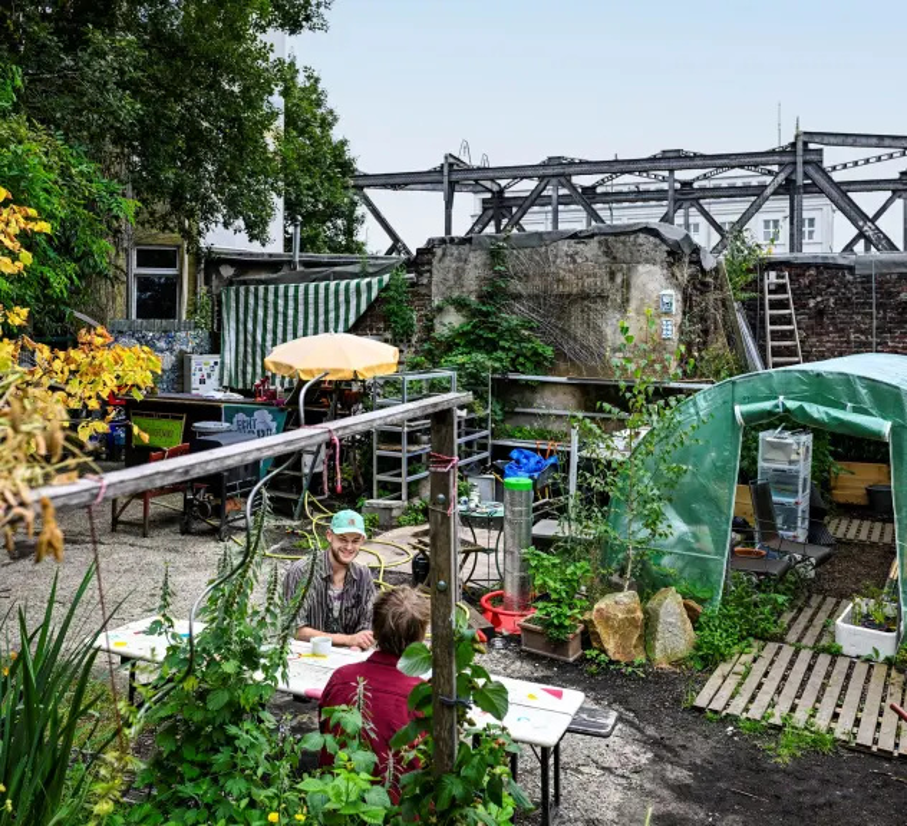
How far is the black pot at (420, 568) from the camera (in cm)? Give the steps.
Endpoints: (420, 550), (420, 585)
Actual span: about 29.1 cm
Apparent span = 585 - 550 = 35 px
Focal length: about 910 px
Distance = focal length * actual span / apparent span = 910 * 29.1 / 35 = 756.6 cm
